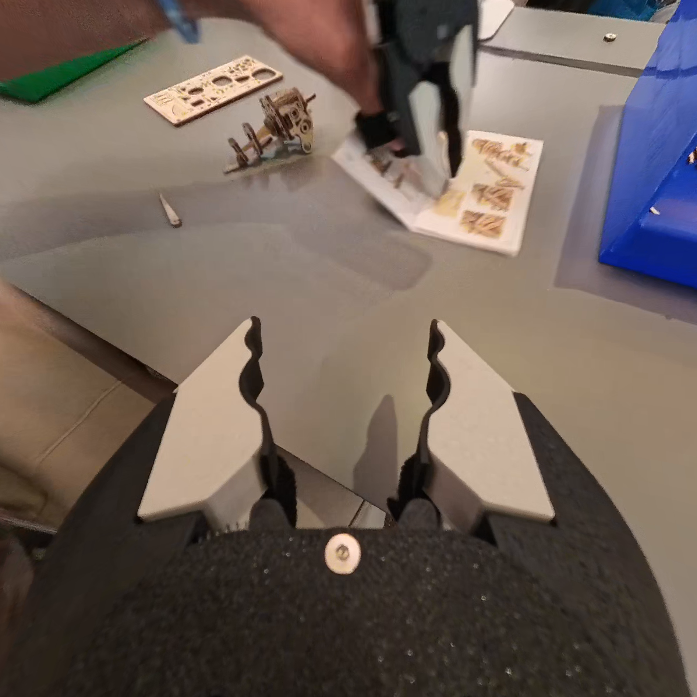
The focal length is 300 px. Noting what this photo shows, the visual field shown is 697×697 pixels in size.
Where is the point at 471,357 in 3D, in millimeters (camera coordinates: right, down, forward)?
(43, 3, 104)

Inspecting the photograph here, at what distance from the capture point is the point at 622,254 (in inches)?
8.33

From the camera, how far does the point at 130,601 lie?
0.146 ft

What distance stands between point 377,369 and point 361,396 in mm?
23

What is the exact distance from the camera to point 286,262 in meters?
0.257

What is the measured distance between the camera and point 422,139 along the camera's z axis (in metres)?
0.220

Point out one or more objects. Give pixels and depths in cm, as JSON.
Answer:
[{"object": "blue bin", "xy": [652, 168], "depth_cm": 19.9}, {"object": "punched wooden parts sheet", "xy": [212, 90], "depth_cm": 39.5}, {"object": "booklet", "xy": [488, 195], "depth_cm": 28.4}, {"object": "green sheet", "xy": [60, 78], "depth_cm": 41.2}, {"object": "partly built wooden model", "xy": [279, 122], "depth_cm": 30.5}, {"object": "grey table", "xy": [339, 264], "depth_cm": 25.4}]

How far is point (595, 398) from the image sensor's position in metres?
0.192

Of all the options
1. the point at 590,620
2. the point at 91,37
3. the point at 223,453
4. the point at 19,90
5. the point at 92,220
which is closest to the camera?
the point at 590,620

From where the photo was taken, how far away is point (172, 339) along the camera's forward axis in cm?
22.7

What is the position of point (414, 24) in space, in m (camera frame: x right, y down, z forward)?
(0.037, -0.184, 0.169)

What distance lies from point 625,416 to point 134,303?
364mm

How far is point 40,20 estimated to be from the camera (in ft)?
0.620

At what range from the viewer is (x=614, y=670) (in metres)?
0.039

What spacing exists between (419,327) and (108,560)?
0.202m

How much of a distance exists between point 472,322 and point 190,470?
0.207 m

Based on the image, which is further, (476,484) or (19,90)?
(19,90)

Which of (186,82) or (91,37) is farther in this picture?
(186,82)
